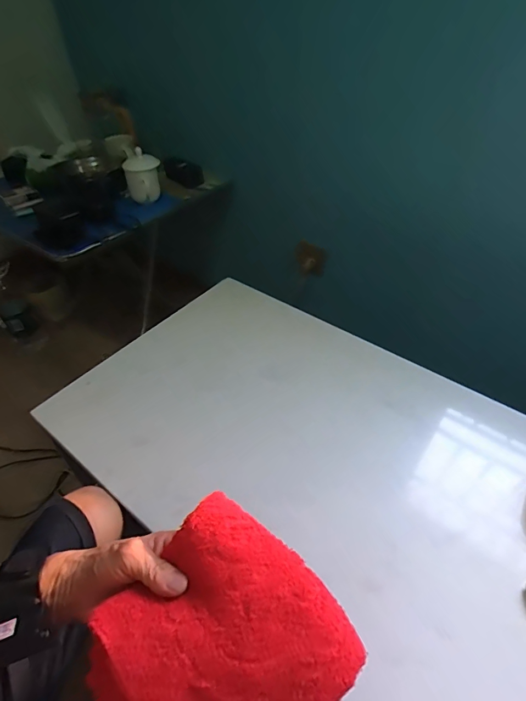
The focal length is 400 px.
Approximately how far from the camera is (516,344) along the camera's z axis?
3.912ft

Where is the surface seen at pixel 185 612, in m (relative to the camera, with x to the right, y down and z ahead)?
(-0.062, 0.210, 0.318)

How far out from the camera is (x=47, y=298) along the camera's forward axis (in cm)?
145.5

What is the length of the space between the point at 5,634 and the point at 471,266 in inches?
50.63

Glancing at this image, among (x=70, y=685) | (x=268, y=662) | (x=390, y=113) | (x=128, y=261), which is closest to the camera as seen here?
(x=268, y=662)

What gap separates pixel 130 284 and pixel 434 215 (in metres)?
1.064

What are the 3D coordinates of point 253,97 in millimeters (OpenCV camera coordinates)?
(-23, -596, 939)

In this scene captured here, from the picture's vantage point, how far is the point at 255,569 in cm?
32.7

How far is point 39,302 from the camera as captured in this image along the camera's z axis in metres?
1.450

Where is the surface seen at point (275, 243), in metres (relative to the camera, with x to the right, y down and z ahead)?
(0.035, -0.304, 1.135)

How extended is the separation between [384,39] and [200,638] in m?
0.991

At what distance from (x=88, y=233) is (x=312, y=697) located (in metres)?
0.920

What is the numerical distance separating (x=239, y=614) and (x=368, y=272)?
3.537ft

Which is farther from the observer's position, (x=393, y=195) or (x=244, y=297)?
(x=393, y=195)

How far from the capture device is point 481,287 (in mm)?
1195

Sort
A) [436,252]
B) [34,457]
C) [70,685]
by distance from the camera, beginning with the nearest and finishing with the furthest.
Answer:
[70,685] → [34,457] → [436,252]

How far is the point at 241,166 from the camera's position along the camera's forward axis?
1085 millimetres

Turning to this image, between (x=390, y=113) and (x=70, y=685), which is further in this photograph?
(x=390, y=113)

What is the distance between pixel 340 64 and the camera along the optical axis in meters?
0.781

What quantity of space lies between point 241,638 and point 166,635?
0.191 ft

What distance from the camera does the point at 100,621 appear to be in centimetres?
32.2

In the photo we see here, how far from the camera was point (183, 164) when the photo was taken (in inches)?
45.02

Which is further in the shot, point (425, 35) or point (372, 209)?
point (372, 209)
